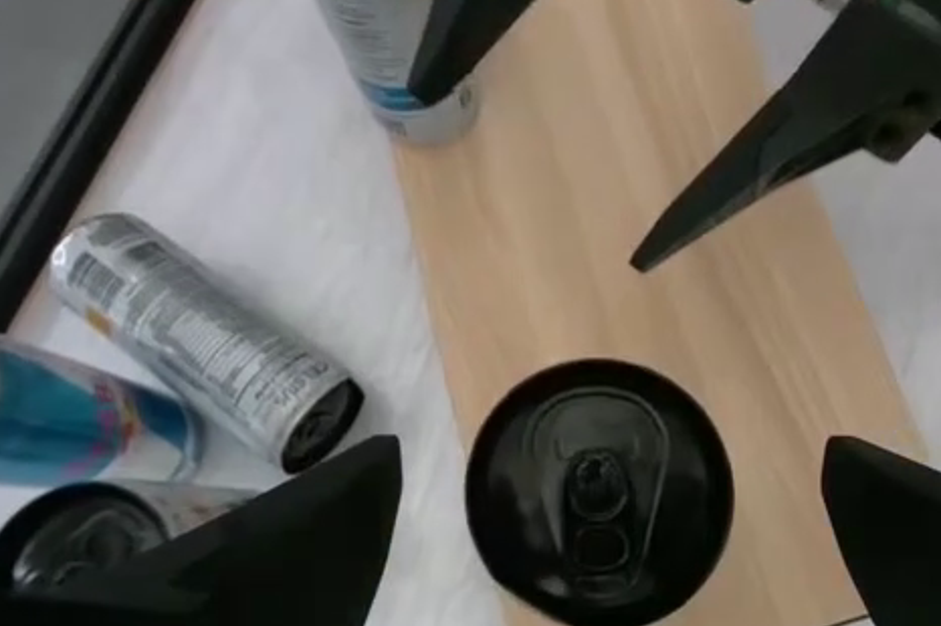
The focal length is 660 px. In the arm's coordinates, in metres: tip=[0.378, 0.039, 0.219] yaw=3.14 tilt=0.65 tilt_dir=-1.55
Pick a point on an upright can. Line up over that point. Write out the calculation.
Upright can: at (598, 495)
Where the gripper would land: (599, 476)
Gap right in the image ≈ 0.000 m
Gap up in the image ≈ -0.003 m
Image right, in the arm's axes = (cos(yaw), sin(yaw)) = (cos(3.14), sin(3.14)) = (-1.000, 0.002)
Image up, in the arm's axes = (-sin(yaw), cos(yaw)) = (-0.002, -1.000)
Move = gap right × image right + gap up × image up = 0.000 × (-1.000, 0.002) + (-0.003) × (-0.002, -1.000) = (0.000, 0.003) m
Target = tip + move = (0.378, 0.039) + (0.000, 0.003) = (0.378, 0.042) m
Length of the move = √(0.000² + 0.003²) = 0.003 m
Lined up before moving (within 0.02 m)? 0.003 < 0.02, so yes
